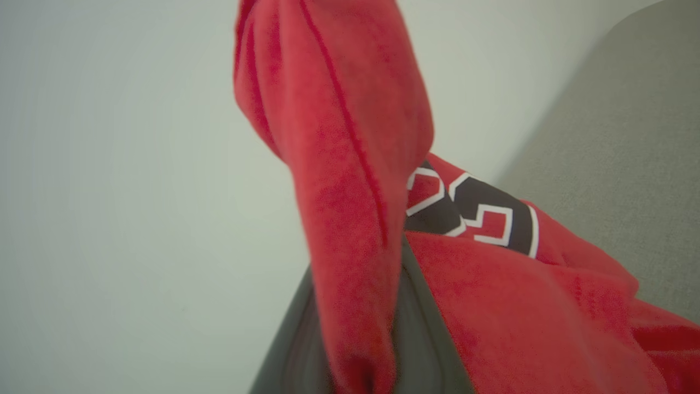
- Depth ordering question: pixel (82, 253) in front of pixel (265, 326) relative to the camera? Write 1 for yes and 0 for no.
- 1
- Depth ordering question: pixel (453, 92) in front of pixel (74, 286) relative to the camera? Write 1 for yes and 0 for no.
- 0
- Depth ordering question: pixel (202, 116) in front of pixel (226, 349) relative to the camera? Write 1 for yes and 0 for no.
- 1
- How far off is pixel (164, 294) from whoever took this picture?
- Approx. 32.7 centimeters.
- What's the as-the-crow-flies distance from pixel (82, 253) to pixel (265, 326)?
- Approx. 25.0 centimeters.
